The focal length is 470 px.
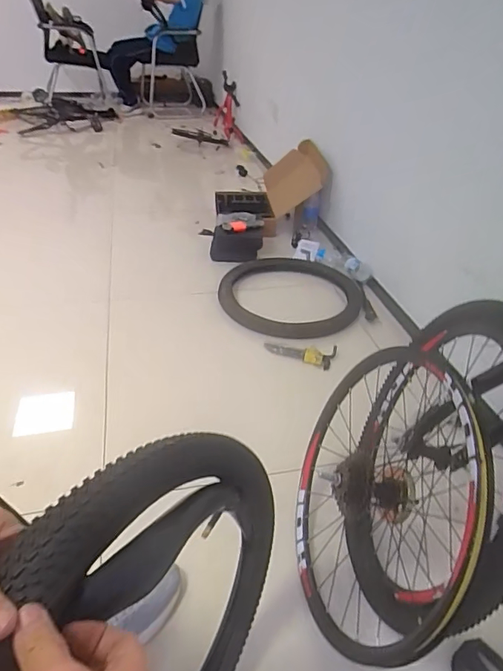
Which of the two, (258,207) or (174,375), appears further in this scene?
(258,207)

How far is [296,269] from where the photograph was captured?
69.99 inches

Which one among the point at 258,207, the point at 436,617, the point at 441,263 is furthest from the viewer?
the point at 441,263

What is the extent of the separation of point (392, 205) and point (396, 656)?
7.776 feet

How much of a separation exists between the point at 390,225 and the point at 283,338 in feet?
4.849

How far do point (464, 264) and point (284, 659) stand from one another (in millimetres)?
2305

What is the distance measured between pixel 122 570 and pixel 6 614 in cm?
8.7

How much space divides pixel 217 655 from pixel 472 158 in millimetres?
2355

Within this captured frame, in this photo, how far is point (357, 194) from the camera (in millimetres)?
2555

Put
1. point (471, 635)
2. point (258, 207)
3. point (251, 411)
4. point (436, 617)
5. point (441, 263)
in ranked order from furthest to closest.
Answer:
point (441, 263), point (258, 207), point (251, 411), point (471, 635), point (436, 617)

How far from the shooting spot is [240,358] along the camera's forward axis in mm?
1404

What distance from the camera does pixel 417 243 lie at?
8.398 ft

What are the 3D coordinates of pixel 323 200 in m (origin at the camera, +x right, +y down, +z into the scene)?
(0.322, -0.602, 2.081)

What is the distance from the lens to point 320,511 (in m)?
0.885

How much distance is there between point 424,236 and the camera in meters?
2.476

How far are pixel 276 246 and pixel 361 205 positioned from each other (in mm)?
831

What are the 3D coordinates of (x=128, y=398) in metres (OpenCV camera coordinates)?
(-0.389, 0.201, 1.483)

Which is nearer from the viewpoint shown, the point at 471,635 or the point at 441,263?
the point at 471,635

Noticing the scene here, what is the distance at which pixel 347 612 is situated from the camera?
2.326 feet

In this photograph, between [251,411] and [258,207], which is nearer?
[251,411]

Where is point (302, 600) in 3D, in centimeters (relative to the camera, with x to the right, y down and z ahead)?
(8.6, 45.1, 79.6)

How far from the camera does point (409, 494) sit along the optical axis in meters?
0.724

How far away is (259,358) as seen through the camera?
4.516 ft
